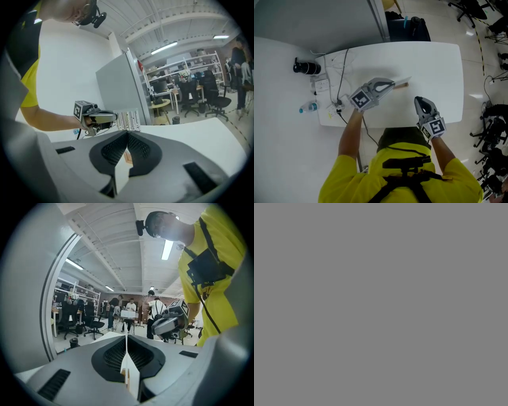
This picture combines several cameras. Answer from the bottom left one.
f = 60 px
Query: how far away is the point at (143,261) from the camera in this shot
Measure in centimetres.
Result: 180.9 cm.
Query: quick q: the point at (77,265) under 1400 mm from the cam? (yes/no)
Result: No.
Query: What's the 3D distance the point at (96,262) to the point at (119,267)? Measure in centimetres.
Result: 106.5 cm.
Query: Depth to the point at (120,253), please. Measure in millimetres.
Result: 1732 mm.
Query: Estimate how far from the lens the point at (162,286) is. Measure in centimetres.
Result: 398.6 cm.
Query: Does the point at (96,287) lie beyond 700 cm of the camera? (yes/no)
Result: No.
